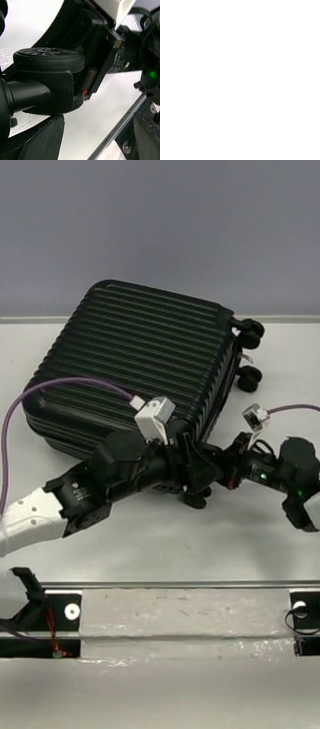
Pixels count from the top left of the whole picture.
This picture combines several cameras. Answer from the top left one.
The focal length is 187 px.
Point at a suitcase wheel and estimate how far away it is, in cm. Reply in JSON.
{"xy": [48, 59], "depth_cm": 12.1}
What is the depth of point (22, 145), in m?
0.082
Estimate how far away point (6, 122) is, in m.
0.097
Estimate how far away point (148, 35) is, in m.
0.219
